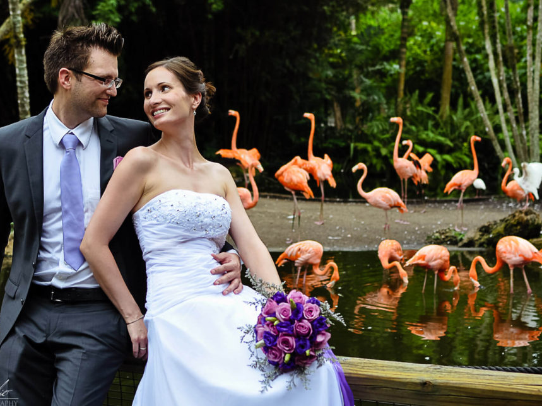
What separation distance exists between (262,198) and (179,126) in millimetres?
9701

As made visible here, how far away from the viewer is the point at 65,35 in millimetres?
2326

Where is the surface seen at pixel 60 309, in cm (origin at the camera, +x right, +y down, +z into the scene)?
(-73, 37, 225)

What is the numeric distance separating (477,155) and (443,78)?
2585 mm

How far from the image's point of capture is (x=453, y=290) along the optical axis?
637cm

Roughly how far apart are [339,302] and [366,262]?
1.78 meters

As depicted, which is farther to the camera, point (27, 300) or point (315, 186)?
point (315, 186)

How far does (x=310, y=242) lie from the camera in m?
6.49

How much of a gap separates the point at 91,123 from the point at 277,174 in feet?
22.7

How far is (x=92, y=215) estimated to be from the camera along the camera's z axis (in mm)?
2273

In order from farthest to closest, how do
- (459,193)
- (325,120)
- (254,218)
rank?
(325,120) > (459,193) > (254,218)

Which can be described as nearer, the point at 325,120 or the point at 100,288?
the point at 100,288

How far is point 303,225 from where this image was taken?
962cm

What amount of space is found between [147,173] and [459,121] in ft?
49.1

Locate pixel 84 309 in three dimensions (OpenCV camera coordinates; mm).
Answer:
(-646, 370, 2236)

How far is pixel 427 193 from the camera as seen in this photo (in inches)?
552

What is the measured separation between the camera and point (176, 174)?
232cm

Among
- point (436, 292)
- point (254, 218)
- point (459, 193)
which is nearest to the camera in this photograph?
point (436, 292)

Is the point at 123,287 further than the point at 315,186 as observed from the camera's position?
No

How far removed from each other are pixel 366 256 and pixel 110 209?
6084 mm

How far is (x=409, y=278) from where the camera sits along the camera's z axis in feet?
22.8

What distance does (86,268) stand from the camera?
226 cm

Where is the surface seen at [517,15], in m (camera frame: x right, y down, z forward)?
(8.11, -6.17, 21.49)
